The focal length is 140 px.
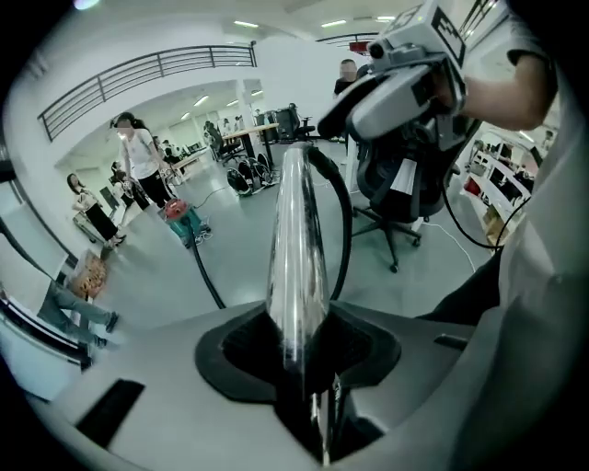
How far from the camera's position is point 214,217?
1.623 meters

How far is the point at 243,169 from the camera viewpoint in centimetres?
172.9

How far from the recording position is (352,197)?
1500 millimetres

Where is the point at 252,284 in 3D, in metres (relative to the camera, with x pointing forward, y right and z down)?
(0.960, -0.308, 0.379)

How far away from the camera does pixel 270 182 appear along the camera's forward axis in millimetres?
1952

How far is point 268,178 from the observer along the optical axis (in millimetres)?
1910

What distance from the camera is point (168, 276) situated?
1072mm

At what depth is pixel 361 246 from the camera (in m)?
1.048

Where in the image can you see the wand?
(296, 247)

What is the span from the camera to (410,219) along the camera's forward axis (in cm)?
58.2

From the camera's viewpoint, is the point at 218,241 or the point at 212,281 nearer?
the point at 212,281

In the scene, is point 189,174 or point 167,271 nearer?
point 167,271

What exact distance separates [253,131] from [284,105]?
10.459 feet

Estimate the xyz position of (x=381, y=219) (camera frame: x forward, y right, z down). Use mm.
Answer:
(994, 688, -110)

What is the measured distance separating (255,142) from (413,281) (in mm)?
5743

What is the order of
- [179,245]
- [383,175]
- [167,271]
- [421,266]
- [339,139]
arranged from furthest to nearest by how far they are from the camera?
[339,139] > [179,245] > [167,271] > [421,266] > [383,175]

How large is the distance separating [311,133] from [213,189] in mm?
3390

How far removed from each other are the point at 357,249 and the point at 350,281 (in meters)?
0.275
